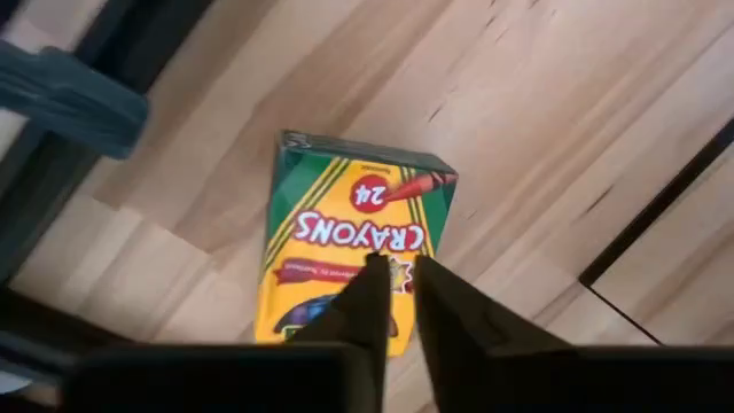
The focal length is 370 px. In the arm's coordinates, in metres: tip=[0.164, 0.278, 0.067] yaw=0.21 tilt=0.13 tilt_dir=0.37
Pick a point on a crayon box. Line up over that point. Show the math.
Crayon box: pixel (360, 194)
Going straight down, the gripper lands at: (380, 219)
Error right in the picture ≈ -0.008 m
Error up in the picture ≈ 0.011 m
Picture right, in the arm's axes = (cos(yaw), sin(yaw)) = (cos(0.21), sin(0.21)) = (0.978, 0.208)
Picture up, in the arm's axes = (-sin(yaw), cos(yaw)) = (-0.208, 0.978)
Move = error right · picture right + error up · picture up = -0.008 · (0.978, 0.208) + 0.011 · (-0.208, 0.978) = (-0.010, 0.009) m
Target = tip + move = (0.164, 0.278) + (-0.010, 0.009) = (0.154, 0.287) m
Distance to move = √((-0.010)² + 0.009²) = 0.013 m
Lined up already (within 0.02 m)? 0.013 < 0.02, so yes
